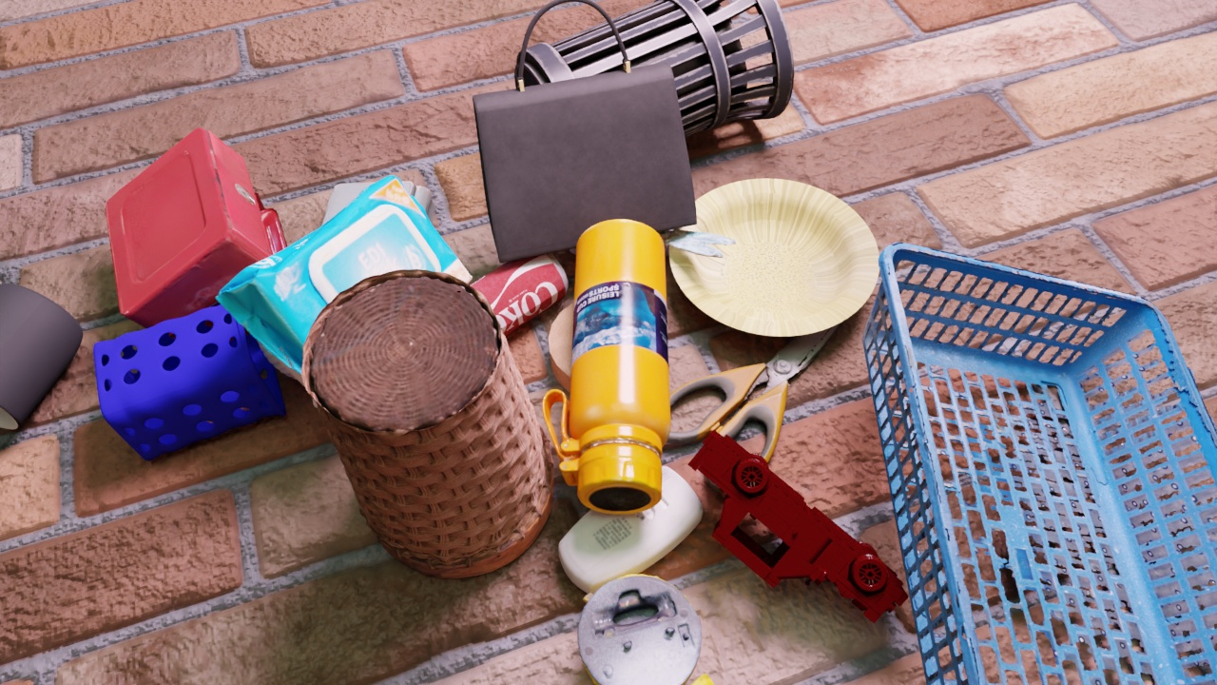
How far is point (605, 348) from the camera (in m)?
0.644
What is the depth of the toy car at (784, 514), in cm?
62.4
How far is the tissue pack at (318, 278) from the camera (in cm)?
69.0
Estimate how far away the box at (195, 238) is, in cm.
76.2
